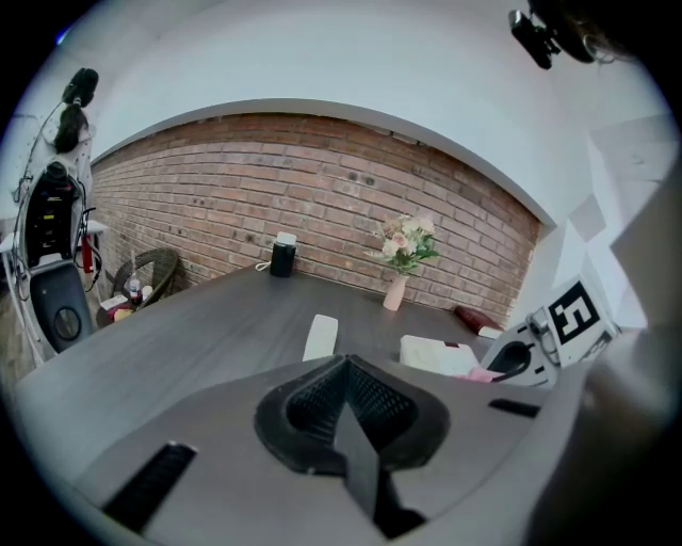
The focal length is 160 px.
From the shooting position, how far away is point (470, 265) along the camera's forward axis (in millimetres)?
654

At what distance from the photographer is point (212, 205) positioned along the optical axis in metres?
0.629

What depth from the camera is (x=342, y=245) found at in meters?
0.658

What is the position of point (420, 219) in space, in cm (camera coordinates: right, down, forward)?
(21.4, -15.0, 40.5)

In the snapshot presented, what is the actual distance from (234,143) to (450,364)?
1.099 m

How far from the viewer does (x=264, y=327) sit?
28.9cm

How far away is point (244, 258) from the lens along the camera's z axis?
681mm

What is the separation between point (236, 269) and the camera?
0.694m

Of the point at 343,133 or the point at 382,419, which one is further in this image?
the point at 343,133

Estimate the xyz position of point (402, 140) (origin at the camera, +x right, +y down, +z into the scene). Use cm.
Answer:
(25.1, -56.5, 54.1)

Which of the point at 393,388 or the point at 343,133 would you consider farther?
the point at 343,133

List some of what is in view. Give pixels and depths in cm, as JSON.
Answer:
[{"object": "handset", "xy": [319, 335], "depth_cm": 25.6}]

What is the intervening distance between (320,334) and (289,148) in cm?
73.5

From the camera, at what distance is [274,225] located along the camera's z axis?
646 mm

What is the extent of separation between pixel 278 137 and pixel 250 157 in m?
0.155

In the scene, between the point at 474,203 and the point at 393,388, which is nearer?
the point at 393,388

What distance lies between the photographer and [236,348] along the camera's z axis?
0.217 meters

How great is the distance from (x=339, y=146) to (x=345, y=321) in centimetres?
66.8
